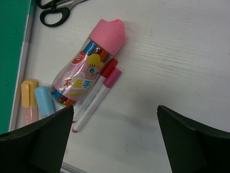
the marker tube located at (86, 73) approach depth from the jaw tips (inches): 1.9
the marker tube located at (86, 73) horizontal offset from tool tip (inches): left: 1.4
